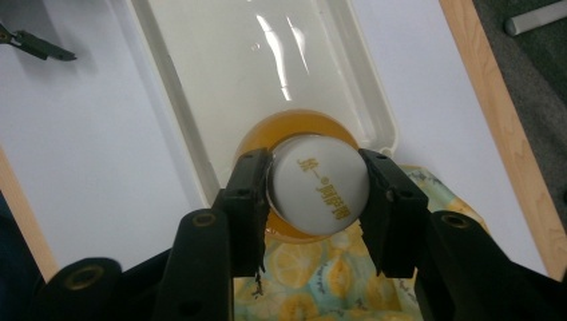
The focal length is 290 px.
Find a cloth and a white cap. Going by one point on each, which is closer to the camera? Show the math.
Cloth: pixel (321, 284), depth ≈ 31.0 cm
White cap: pixel (317, 177), depth ≈ 9.3 cm
Comparison: 9.3 < 31.0
Closer to the camera: white cap
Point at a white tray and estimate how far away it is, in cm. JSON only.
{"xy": [257, 58], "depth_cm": 30.6}
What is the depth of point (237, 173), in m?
0.091
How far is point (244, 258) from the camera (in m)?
0.080
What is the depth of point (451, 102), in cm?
35.6
